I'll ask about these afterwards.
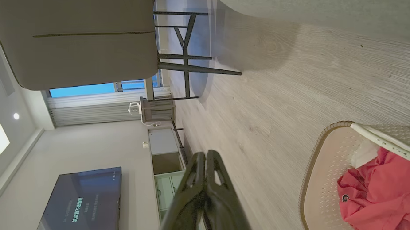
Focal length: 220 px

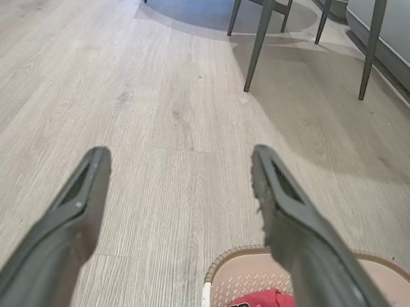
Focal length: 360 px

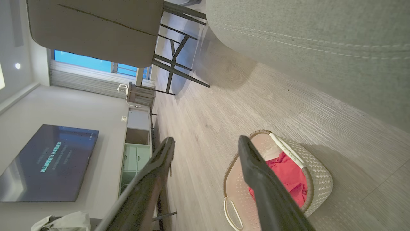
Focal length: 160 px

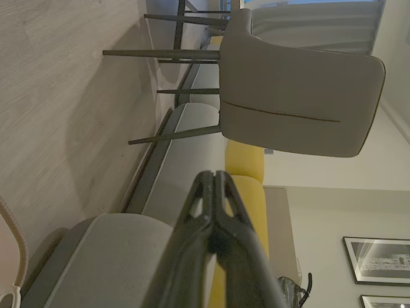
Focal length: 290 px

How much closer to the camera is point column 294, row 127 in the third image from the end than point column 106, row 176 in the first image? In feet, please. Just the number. 5.1
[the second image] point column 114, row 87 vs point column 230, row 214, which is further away point column 114, row 87
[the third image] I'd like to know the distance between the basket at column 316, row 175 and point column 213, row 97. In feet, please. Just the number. 2.6
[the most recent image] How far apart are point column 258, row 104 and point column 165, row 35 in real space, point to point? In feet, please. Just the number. 3.1
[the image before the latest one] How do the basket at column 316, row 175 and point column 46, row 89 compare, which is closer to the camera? basket at column 316, row 175
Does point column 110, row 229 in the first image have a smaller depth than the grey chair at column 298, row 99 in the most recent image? Nope
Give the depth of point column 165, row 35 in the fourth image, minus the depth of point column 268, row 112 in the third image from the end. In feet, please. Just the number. 2.0
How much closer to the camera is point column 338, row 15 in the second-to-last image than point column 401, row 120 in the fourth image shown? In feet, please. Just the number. 10.2
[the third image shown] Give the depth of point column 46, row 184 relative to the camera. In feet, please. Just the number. 5.2
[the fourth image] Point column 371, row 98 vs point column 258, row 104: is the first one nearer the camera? Yep
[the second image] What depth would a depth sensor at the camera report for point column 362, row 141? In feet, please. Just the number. 3.3
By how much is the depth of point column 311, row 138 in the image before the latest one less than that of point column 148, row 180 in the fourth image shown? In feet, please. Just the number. 2.6
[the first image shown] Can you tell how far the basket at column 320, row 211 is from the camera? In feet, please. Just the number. 1.7
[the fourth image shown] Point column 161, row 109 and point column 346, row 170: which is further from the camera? point column 346, row 170
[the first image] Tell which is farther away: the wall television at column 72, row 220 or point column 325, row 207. wall television at column 72, row 220
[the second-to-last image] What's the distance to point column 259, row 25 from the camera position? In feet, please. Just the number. 0.8
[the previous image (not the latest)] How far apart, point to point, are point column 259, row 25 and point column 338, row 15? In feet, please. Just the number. 0.4
